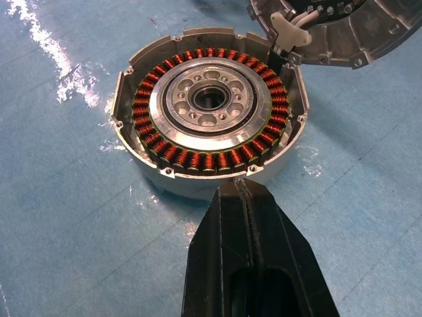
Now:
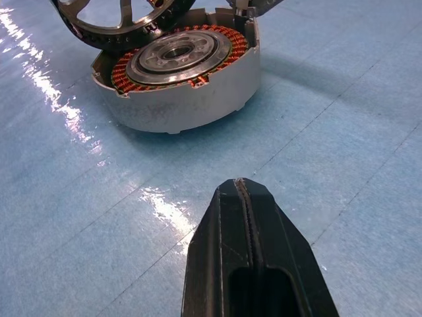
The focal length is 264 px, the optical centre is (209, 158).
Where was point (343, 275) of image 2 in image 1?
out of view
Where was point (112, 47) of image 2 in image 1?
moved
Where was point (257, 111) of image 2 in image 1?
hidden
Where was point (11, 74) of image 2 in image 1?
out of view
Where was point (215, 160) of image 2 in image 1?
hidden
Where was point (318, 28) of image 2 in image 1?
hidden
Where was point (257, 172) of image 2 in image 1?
hidden
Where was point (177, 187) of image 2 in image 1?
hidden
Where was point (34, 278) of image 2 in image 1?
out of view
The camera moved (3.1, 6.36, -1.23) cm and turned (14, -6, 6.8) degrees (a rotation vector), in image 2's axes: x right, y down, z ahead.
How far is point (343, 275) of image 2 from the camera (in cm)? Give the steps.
In image 1: out of view, so can't triangulate
Depth ≈ 10.0 cm
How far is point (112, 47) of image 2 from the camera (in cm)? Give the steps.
In image 1: it moved, so can't triangulate
Depth ≈ 16.9 cm
